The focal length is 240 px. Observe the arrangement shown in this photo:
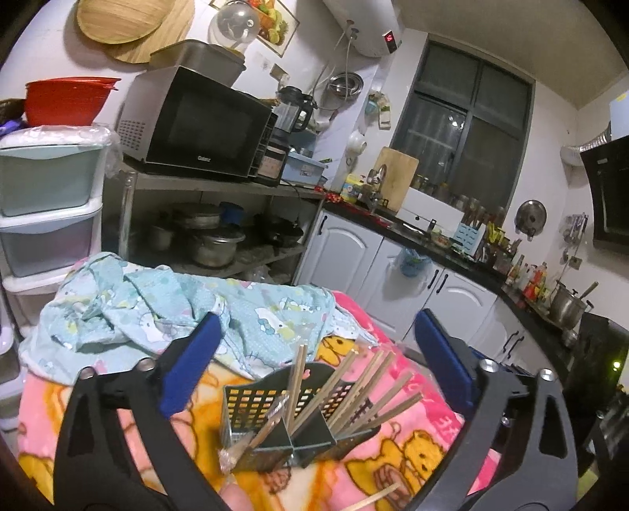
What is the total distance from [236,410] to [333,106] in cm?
181.5

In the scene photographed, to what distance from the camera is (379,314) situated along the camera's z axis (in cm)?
146.6

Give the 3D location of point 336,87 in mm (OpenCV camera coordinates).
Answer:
(161, -1168, 1454)

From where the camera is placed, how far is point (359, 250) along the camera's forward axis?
144.9cm

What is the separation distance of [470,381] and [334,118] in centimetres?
184.9

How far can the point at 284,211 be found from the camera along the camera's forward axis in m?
1.610

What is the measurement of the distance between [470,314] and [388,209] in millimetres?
1015

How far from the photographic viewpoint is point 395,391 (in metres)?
0.228

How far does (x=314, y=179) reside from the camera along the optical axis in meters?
1.385

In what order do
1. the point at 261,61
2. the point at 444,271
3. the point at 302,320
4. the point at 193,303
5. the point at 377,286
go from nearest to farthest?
the point at 193,303
the point at 302,320
the point at 261,61
the point at 444,271
the point at 377,286

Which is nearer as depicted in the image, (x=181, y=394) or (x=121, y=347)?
(x=181, y=394)

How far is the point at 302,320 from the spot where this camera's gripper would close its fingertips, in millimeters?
419

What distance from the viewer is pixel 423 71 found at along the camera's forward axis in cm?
164.0

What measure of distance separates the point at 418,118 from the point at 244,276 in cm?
194.0

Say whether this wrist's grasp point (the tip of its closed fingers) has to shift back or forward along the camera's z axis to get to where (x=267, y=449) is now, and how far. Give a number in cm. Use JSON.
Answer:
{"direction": "forward", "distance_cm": 3.8}

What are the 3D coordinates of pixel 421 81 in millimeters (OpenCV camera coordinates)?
(988, -1550, 1675)

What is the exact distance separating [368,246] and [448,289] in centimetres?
55.8

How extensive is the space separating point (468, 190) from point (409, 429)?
6.234 feet

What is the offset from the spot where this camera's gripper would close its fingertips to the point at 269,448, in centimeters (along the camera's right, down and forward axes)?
(-4.2, 15.4, 4.0)

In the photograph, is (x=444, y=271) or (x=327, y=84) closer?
(x=444, y=271)

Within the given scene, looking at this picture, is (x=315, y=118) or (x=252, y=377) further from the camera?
(x=315, y=118)

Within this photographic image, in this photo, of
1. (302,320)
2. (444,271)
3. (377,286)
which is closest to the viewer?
(302,320)

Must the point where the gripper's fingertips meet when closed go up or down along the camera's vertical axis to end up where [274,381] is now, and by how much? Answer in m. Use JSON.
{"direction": "down", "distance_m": 0.103}

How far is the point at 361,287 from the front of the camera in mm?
1487

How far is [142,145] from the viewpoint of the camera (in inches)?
17.76

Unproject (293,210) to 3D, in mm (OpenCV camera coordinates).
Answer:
(-134, -259, 1577)

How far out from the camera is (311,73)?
1.298 meters
